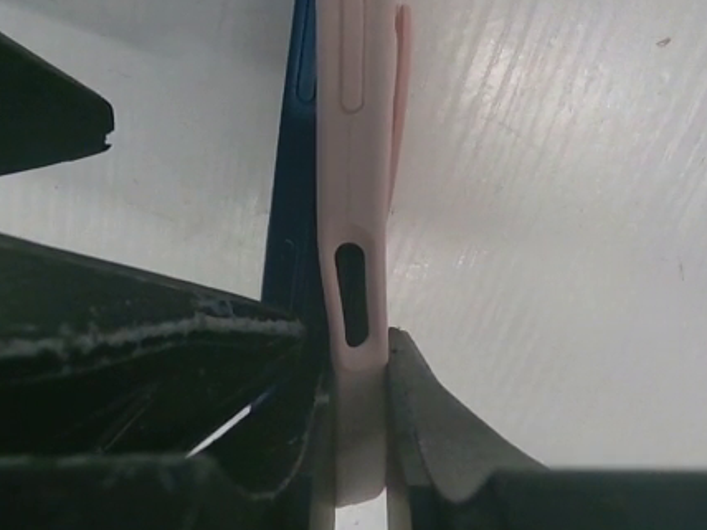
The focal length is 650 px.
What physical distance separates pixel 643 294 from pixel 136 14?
18.1 cm

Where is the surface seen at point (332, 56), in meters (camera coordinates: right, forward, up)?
(-0.004, 0.111, 0.036)

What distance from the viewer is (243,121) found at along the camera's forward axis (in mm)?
191

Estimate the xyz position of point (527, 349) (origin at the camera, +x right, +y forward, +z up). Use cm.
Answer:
(6.0, 22.2, -2.9)

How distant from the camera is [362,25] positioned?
11.1 cm

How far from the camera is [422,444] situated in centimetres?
8.3

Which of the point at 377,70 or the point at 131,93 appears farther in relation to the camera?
the point at 131,93

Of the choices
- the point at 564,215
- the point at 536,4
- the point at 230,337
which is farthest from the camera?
the point at 564,215

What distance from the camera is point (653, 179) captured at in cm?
19.9

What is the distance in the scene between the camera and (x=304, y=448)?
8.3 cm

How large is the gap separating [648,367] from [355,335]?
0.151 meters

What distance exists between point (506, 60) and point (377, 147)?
3.42 inches

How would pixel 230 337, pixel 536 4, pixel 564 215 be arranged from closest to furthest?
pixel 230 337
pixel 536 4
pixel 564 215

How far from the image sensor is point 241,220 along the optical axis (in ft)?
0.668

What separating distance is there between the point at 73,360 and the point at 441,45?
143 mm

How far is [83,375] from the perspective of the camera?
0.075m

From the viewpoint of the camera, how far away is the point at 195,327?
3.66 inches

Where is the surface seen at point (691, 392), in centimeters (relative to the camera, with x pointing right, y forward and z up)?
(12.4, 23.2, -4.6)

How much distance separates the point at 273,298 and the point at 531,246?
0.107 m

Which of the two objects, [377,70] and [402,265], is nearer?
[377,70]

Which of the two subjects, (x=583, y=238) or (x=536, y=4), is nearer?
(x=536, y=4)

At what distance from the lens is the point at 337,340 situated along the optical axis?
12.1 centimetres
